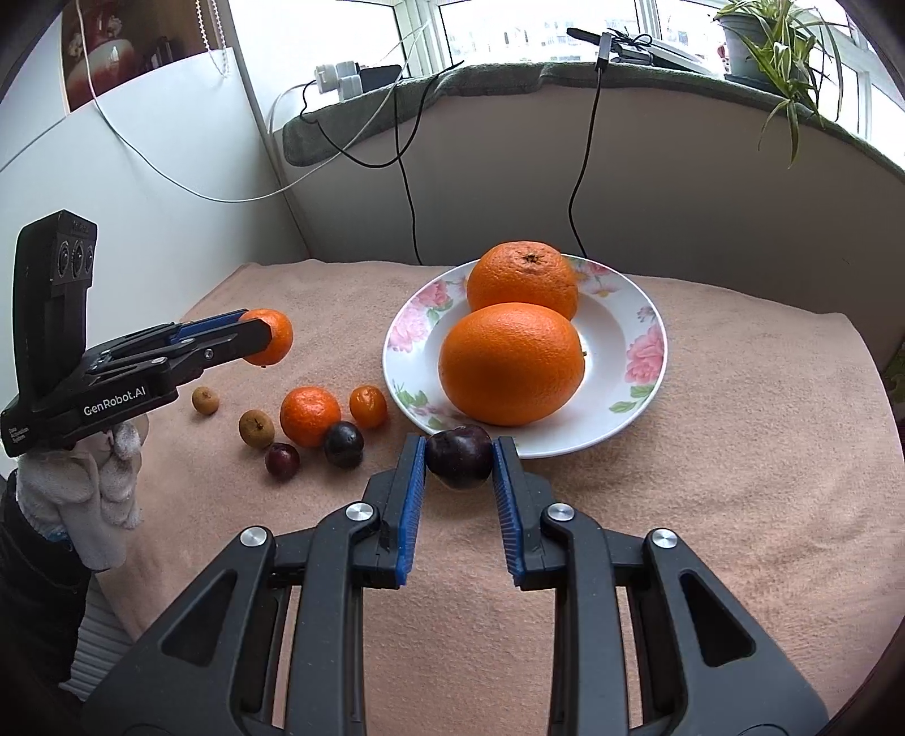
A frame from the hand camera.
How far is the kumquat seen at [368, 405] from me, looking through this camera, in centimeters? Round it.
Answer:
Estimated at 21 cm.
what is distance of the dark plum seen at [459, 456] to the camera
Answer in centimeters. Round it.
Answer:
The dark plum seen at [459, 456] sits about 11 cm away.
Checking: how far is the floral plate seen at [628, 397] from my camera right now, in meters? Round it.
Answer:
The camera is 0.17 m from the floral plate seen at [628, 397].
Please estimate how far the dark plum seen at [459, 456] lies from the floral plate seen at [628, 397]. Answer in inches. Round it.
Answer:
Roughly 4 in.
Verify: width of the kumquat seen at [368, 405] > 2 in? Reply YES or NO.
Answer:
NO
